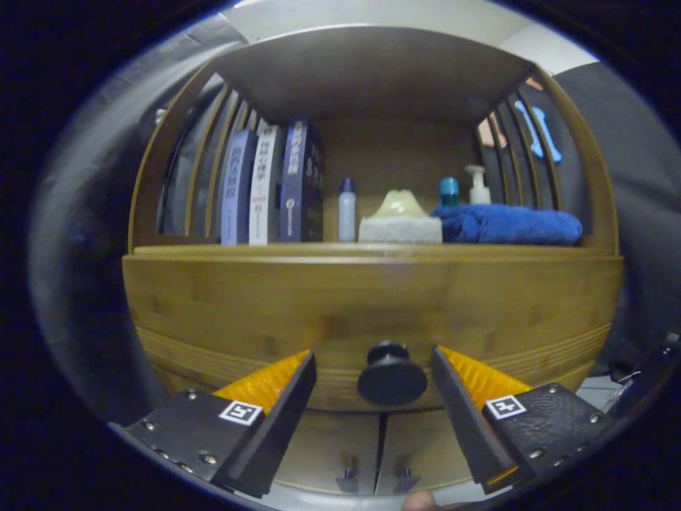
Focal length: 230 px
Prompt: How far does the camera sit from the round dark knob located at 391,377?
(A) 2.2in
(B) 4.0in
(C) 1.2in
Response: B

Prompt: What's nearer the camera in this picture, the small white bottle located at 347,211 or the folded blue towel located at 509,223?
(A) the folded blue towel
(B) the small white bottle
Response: A

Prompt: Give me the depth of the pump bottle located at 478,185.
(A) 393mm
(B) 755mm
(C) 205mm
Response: A

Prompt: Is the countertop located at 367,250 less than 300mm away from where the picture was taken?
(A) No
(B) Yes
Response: B

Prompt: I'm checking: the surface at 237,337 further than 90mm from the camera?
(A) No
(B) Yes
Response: B

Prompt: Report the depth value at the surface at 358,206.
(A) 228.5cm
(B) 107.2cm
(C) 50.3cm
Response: C

